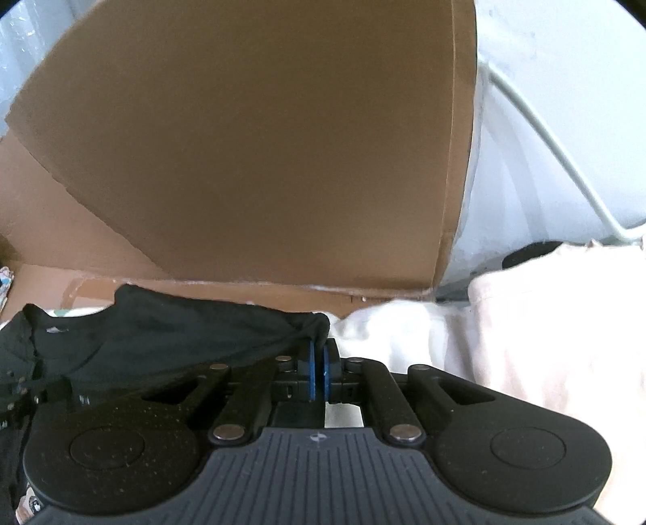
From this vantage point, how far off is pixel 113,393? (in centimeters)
18.6 centimeters
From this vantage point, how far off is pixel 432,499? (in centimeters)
3.9 centimeters
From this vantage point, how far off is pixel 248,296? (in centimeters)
23.8 centimeters
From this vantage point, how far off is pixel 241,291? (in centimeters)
24.2 centimeters
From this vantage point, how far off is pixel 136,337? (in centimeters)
21.5 centimeters
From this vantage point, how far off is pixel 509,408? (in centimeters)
5.9 centimeters
